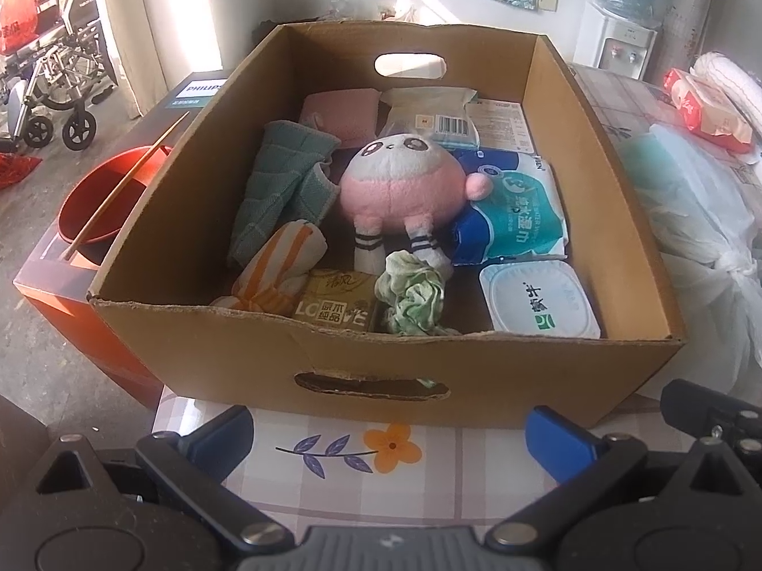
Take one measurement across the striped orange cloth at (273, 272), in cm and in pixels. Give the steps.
True size ~ 4.1 cm
Opposite edges: (254, 256), (300, 296)
Size in the image = sqrt((300 - 254)**2 + (296 - 256)**2) = 61 px
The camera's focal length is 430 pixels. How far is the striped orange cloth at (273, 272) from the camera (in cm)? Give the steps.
Distance from the camera = focal length * true size / size in the image = 430 * 4.1 / 61 = 28.9 cm
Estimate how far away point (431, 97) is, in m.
0.401
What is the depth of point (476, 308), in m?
0.288
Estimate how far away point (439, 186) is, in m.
0.281
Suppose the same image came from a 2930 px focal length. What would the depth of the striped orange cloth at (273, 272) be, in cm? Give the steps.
Distance from the camera = focal length * true size / size in the image = 2930 * 4.1 / 61 = 196.9 cm
